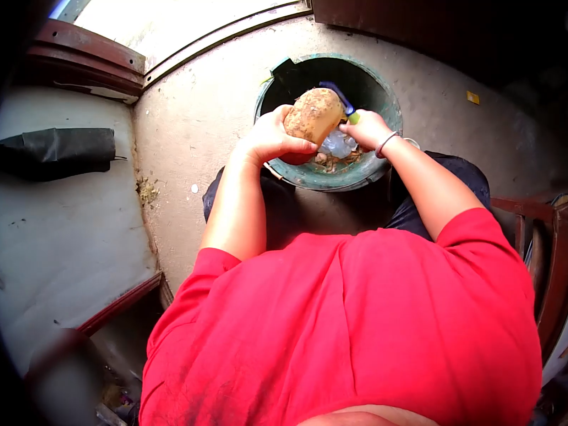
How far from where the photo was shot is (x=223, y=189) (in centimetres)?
30.4

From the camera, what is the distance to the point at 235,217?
0.943 ft

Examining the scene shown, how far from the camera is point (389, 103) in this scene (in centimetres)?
43.7

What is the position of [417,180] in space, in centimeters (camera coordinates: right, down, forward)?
(19.9, -5.1, 28.1)

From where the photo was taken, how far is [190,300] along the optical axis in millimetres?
210

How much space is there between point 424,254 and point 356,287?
8.5 cm

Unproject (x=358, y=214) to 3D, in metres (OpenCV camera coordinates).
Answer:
(0.274, 0.004, 0.776)

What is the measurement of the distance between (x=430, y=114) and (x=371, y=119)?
557 millimetres

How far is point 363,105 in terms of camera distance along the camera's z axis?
0.619 m

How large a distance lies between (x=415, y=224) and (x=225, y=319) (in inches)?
13.74

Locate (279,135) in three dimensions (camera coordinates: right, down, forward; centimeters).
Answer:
(-0.9, -11.4, 30.8)

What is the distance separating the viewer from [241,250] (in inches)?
11.00

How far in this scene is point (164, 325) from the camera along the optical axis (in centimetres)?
18.8

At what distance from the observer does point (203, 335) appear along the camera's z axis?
0.548 feet

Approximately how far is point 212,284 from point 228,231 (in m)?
0.079

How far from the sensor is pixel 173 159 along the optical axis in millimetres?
901

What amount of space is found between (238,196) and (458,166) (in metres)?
0.378
